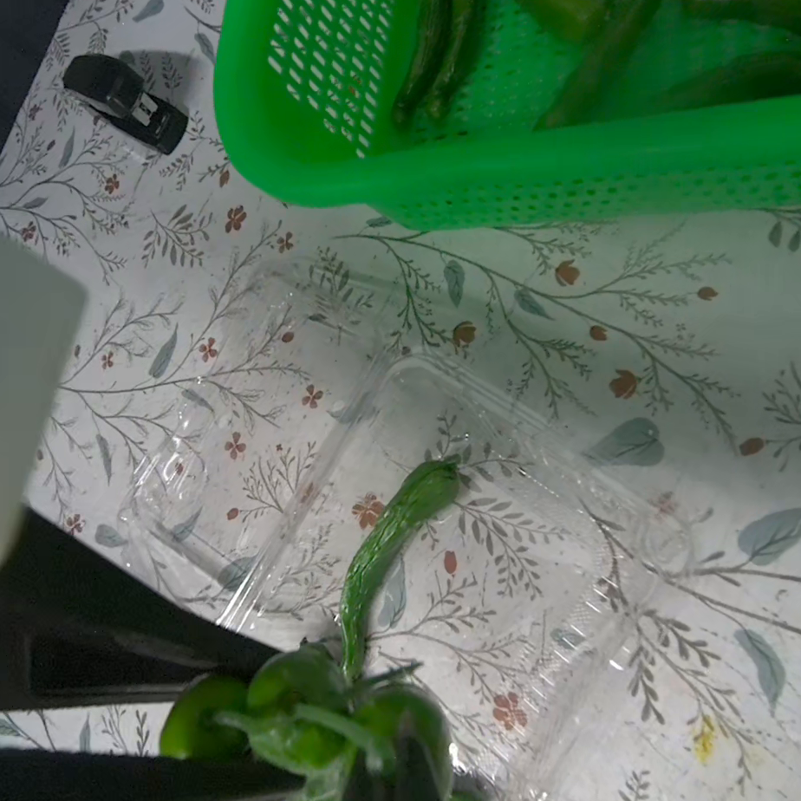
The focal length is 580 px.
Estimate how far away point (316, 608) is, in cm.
29.1
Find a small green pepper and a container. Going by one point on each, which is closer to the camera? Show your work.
Small green pepper: at (191, 735), depth ≈ 12.2 cm
Container: at (254, 500), depth ≈ 31.8 cm
Comparison: 12.2 < 31.8
Closer to the camera: small green pepper
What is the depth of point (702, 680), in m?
0.219
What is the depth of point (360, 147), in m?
0.295
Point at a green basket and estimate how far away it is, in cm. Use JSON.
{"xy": [780, 150], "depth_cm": 15.3}
